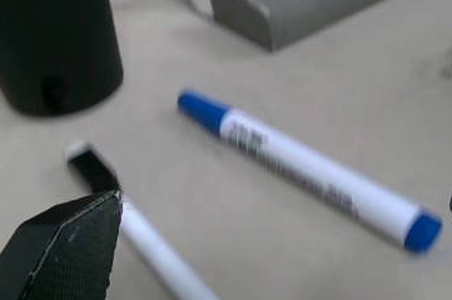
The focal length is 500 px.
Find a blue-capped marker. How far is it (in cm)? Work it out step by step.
Pixel: (342, 188)
Endpoints: (298, 184), (317, 151)
Span in pixels = sqrt((317 - 298)^2 + (184 - 151)^2) = 38 px
Real span: about 1.4 cm
Distance from the camera = focal length * real span / span in pixels = 500 * 1.4 / 38 = 18.4 cm
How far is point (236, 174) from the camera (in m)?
0.196
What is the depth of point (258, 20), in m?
0.263
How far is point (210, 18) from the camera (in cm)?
30.1
